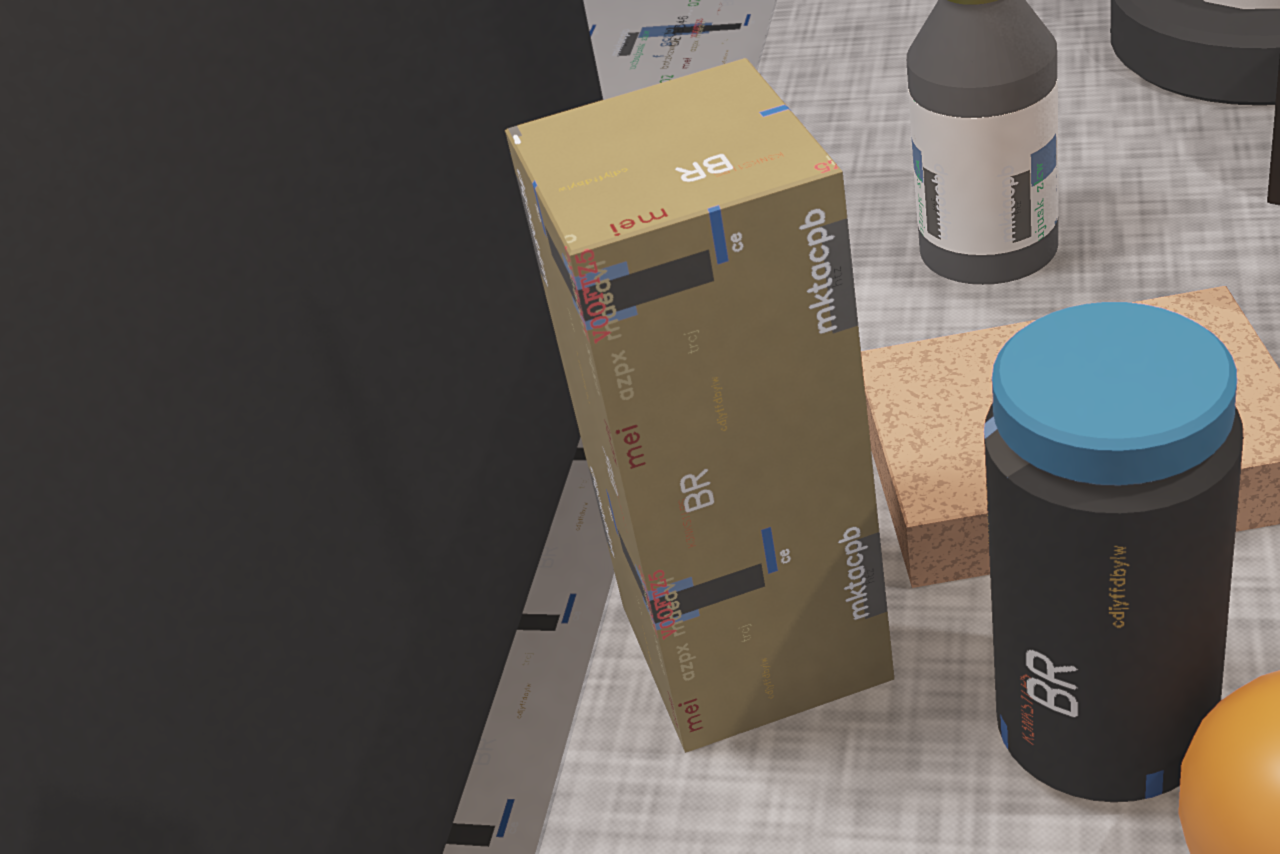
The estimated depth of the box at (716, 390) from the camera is 43.4 centimetres.
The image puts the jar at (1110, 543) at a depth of 40.5 centimetres.
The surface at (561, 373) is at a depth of 159.4 centimetres.
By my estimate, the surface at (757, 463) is 45.3 centimetres from the camera.
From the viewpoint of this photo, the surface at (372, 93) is 116.0 centimetres away.
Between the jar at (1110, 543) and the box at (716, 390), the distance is 10.8 centimetres.
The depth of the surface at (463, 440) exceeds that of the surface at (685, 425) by 89.5 centimetres.
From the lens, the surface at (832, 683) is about 51.6 centimetres away.
